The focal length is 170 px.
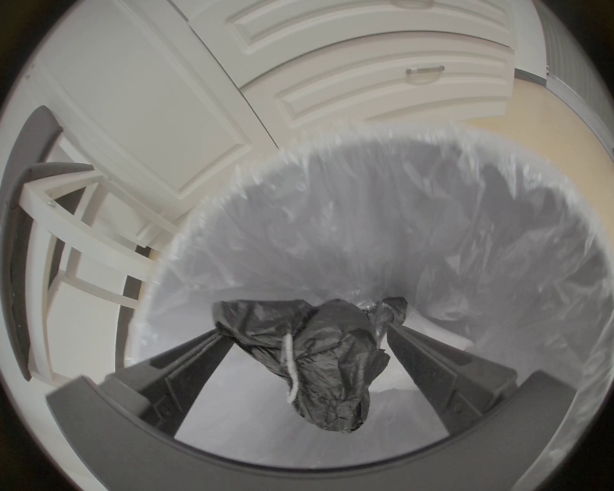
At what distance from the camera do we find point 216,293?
0.08 meters

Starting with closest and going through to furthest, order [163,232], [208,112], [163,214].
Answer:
[208,112] → [163,214] → [163,232]

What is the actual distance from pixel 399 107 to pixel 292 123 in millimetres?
265

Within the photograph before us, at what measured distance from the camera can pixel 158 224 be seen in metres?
0.42

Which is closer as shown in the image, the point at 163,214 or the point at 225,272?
the point at 225,272

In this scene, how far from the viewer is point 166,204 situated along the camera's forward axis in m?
0.44

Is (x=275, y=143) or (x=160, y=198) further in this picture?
(x=160, y=198)

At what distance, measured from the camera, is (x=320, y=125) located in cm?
33.6

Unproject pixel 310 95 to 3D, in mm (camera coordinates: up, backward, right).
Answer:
(314, -272, 7)

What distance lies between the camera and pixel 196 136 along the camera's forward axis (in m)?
0.30

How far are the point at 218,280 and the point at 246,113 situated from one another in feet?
1.23

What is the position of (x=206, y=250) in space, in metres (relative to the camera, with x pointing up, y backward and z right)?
(-0.002, -0.074, -0.050)

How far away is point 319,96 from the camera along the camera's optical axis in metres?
0.28

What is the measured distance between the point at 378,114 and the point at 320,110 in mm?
143

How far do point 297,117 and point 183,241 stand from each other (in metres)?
0.38

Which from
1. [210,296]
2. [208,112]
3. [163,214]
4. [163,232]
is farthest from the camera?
[163,232]

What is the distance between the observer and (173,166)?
0.35 metres

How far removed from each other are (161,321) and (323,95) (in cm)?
43.1

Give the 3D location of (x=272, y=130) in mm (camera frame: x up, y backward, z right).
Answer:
(266, -331, -79)

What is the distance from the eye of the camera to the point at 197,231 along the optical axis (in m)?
0.07

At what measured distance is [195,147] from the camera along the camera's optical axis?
0.32 m

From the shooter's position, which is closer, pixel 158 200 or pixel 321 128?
pixel 321 128

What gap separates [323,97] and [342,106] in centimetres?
4.8
